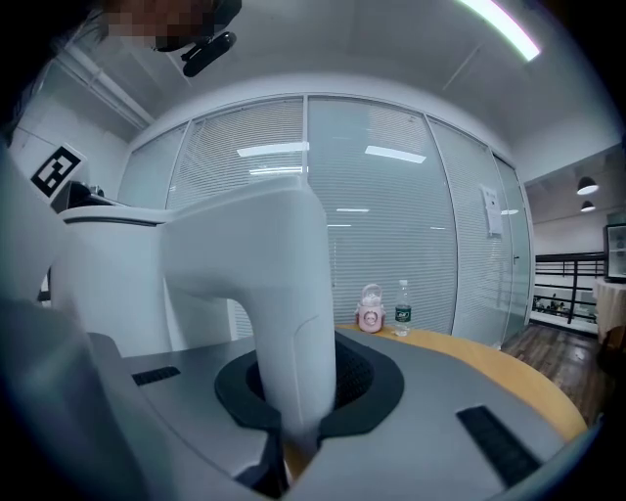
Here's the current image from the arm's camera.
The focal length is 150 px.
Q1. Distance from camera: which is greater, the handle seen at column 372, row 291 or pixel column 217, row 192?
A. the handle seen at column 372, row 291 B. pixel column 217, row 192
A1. B

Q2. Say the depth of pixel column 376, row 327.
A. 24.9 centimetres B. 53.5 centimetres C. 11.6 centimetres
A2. B

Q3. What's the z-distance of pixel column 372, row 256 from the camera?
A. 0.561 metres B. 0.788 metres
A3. B

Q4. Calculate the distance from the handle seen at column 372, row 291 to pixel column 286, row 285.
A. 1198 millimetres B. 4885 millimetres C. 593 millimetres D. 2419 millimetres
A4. C

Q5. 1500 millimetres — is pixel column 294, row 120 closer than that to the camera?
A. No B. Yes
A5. B

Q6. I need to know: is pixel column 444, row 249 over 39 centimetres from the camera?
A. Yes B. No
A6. A

